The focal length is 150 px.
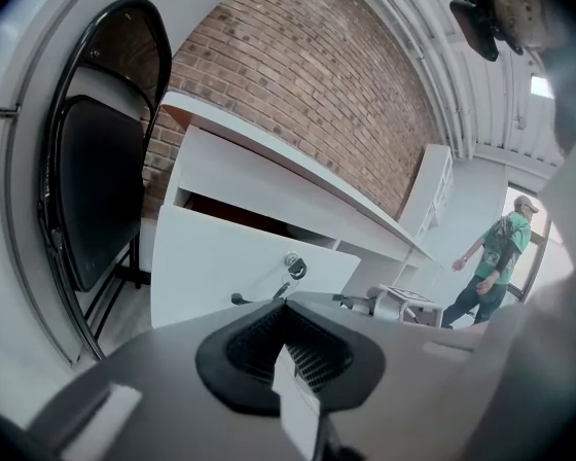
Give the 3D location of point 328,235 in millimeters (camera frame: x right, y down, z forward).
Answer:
(83, 10, 312)

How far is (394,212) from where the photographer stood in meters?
1.52

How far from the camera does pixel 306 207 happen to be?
0.852ft

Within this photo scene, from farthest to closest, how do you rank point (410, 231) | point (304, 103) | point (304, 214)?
point (410, 231) → point (304, 103) → point (304, 214)

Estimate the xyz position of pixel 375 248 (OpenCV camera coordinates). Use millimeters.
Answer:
(264, 55, 432)

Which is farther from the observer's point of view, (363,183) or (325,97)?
(363,183)

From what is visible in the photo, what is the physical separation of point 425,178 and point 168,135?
83.34 inches

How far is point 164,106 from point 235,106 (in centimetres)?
64.8

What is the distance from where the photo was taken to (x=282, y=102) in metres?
0.63

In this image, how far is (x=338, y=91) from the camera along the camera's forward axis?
0.72 metres

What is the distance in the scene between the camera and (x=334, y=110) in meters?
0.77

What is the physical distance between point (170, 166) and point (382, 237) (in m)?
0.85

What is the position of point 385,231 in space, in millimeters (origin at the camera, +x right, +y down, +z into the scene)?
(284, 3, 414)

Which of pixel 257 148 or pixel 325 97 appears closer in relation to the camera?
pixel 257 148

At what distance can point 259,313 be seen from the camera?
86 millimetres

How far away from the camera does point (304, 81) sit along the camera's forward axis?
0.63 m

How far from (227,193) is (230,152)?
0.06 meters

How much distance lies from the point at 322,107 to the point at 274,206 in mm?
850

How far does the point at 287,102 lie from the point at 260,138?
753 mm

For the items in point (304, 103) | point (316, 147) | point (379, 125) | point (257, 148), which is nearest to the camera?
point (257, 148)

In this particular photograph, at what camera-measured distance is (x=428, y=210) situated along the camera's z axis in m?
1.26

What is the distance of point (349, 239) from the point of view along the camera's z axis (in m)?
0.35
